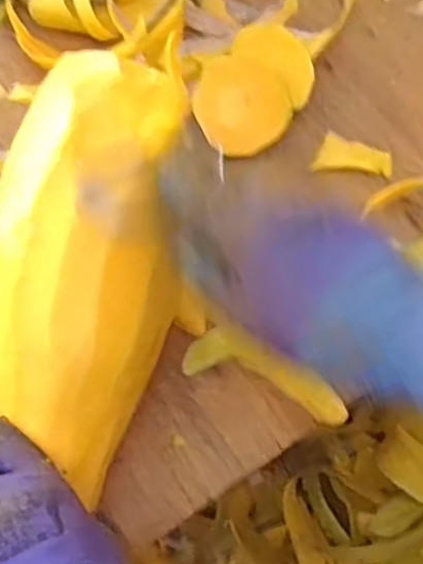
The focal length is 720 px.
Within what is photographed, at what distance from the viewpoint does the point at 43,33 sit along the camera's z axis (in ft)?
1.819

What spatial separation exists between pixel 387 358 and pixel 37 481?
17.8 centimetres

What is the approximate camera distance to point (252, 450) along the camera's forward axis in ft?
1.517

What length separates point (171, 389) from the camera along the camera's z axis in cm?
46.8

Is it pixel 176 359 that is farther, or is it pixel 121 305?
pixel 176 359

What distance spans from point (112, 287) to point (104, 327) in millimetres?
22

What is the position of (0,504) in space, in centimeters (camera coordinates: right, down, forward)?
(-10.2, 10.7, 34.0)

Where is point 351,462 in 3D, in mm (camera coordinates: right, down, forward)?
(125, 163, 655)

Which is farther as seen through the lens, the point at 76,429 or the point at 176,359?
the point at 176,359

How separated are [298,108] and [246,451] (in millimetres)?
246

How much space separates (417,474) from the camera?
2.055ft

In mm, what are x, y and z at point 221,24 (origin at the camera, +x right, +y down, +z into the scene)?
(7, -201, 570)

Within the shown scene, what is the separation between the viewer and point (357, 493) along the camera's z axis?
651 mm

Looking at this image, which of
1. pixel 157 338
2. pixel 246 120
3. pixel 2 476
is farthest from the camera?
pixel 246 120

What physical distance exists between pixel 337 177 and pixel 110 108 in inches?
8.10

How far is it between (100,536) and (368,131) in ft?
1.158

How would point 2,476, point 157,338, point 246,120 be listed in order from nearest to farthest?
point 2,476 < point 157,338 < point 246,120

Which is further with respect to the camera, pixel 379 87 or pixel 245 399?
pixel 379 87

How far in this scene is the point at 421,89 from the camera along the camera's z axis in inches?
22.38

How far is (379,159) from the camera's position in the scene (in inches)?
21.11

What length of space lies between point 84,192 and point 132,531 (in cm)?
21.3

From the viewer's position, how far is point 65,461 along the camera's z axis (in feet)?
1.242

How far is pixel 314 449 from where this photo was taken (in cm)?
66.5
